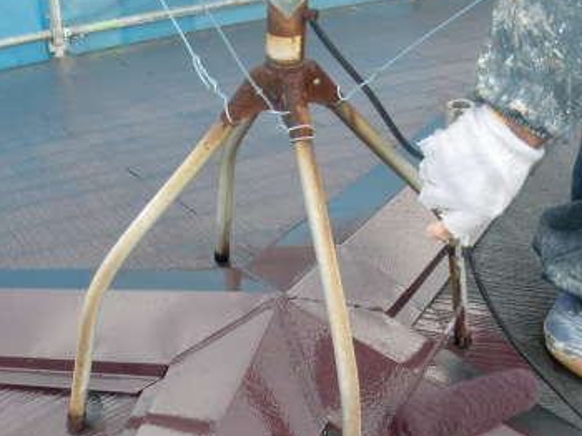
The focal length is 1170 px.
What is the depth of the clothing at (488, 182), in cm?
123.0
